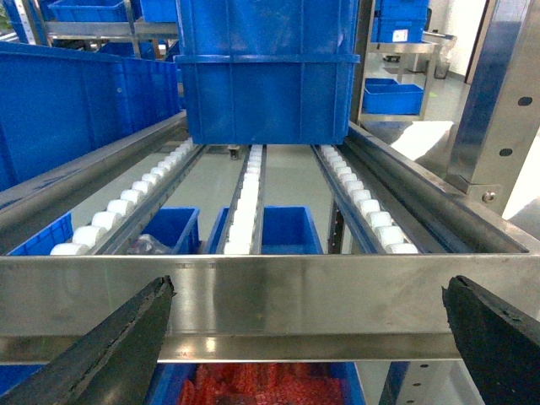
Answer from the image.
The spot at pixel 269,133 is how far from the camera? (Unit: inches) 26.7 in
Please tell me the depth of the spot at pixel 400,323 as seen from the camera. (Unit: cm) 25.2 cm
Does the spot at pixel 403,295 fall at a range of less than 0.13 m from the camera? nope
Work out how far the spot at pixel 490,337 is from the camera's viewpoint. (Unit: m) 0.082 m
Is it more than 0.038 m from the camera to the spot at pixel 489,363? yep
